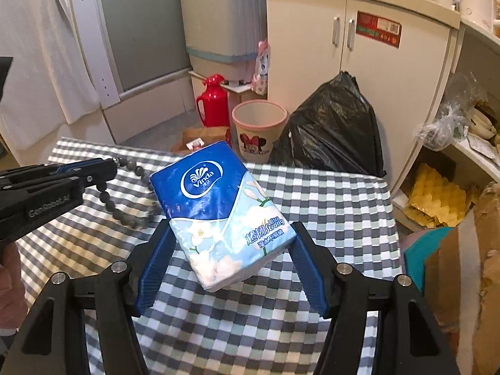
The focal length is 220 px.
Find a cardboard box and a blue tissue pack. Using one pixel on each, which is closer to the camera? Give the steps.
Cardboard box: at (213, 135), depth ≈ 80.7 cm
Blue tissue pack: at (227, 225), depth ≈ 10.3 cm
Comparison: 10.3 < 80.7
Answer: blue tissue pack
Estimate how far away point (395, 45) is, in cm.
42.9
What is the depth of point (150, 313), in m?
0.156
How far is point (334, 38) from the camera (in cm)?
57.6
